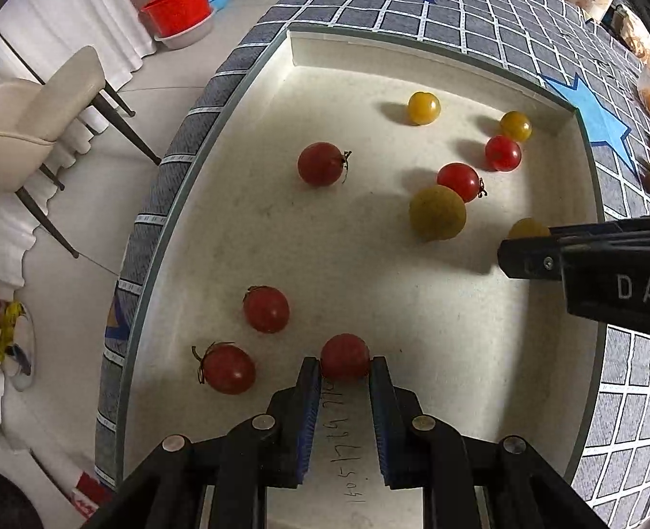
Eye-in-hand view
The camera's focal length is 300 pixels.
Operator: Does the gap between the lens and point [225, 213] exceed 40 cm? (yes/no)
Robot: No
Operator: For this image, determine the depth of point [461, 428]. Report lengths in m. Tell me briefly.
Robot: The distance from the camera to point [461, 428] is 0.113 m.
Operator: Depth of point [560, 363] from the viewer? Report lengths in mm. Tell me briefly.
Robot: The depth of point [560, 363] is 114 mm.
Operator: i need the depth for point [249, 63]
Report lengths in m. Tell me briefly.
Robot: The distance from the camera to point [249, 63] is 0.188 m.
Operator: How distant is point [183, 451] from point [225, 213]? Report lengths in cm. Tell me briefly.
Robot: In the real scene, point [225, 213] and point [183, 451] are separated by 11.7 cm, point to point.
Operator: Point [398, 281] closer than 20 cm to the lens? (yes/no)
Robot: Yes
